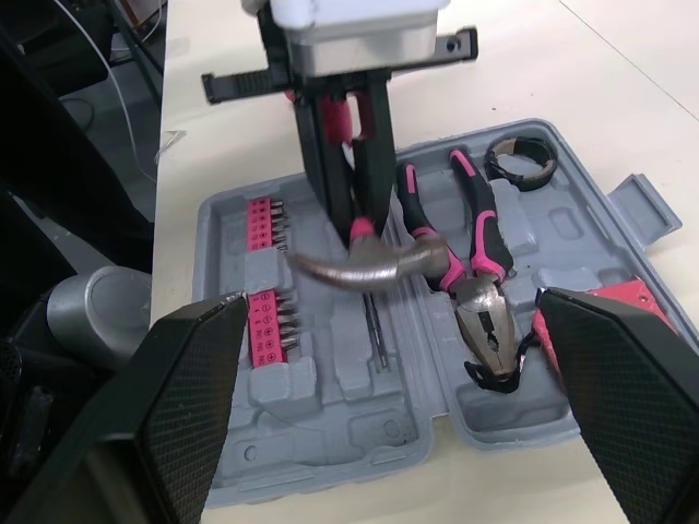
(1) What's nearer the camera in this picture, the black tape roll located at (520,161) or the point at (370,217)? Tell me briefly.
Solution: The point at (370,217), by the look of it.
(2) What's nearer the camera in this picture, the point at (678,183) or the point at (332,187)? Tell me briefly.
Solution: The point at (332,187), by the look of it.
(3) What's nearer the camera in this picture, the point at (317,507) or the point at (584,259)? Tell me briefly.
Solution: The point at (317,507), by the look of it.
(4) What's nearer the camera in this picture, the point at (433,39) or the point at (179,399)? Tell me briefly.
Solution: The point at (179,399), by the look of it.
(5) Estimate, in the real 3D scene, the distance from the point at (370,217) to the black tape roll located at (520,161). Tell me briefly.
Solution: About 0.139 m.
